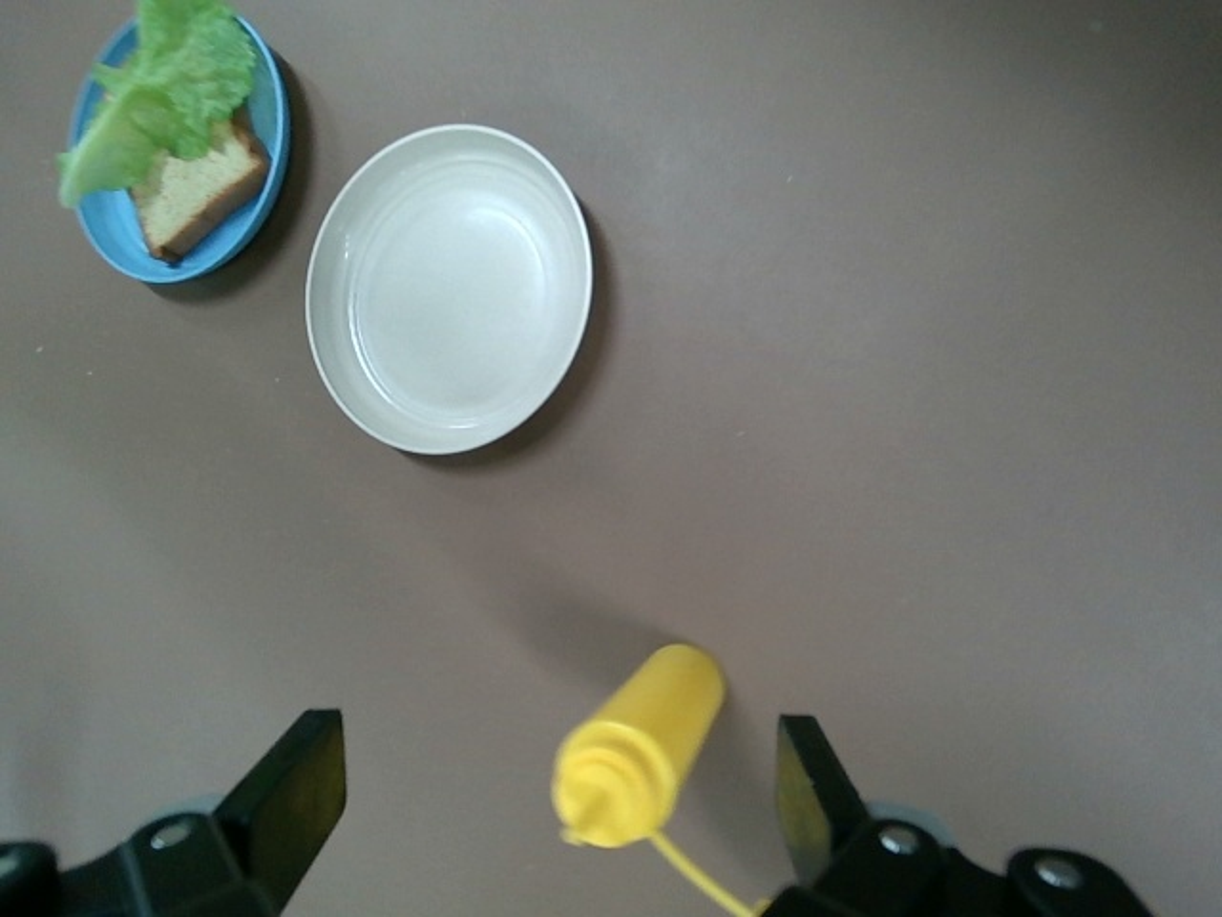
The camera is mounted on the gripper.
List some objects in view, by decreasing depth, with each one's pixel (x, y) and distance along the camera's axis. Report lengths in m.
- blue plate: [107, 218], 0.542 m
- bread slice: [180, 203], 0.517 m
- green lettuce leaf: [191, 63], 0.491 m
- white plate: [449, 279], 0.465 m
- yellow squeeze bottle: [619, 774], 0.274 m

